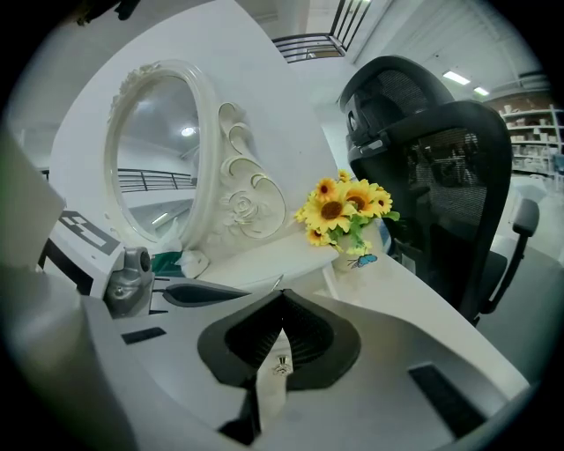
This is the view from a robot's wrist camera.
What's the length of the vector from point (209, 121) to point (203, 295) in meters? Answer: 0.322
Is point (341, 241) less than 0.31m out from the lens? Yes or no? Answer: Yes
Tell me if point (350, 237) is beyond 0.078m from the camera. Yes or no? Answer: Yes
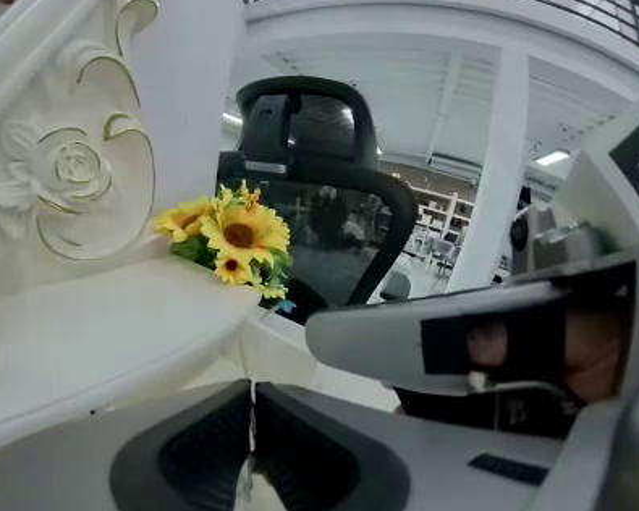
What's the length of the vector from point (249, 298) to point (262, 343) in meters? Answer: 0.043
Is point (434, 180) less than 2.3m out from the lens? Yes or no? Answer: No
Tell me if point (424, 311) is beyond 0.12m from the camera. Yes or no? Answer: No
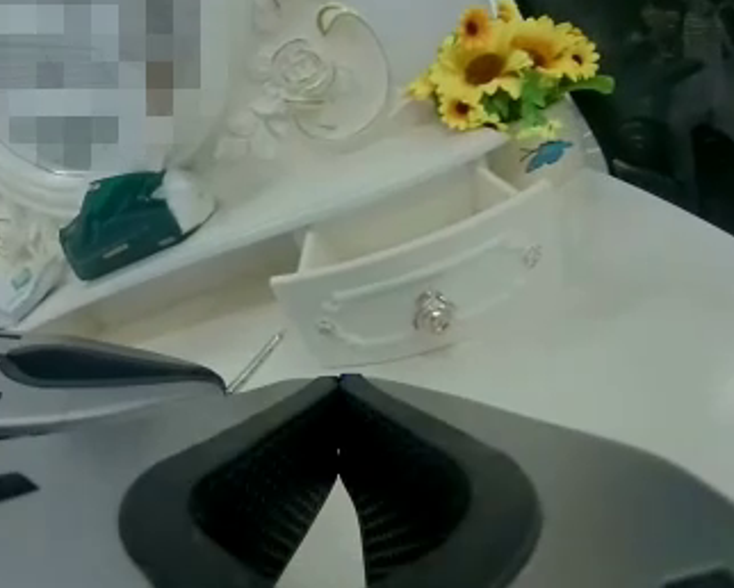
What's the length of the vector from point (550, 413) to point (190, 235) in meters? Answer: 0.321
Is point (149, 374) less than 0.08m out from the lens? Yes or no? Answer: No
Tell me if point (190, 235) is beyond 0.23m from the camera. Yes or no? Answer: Yes
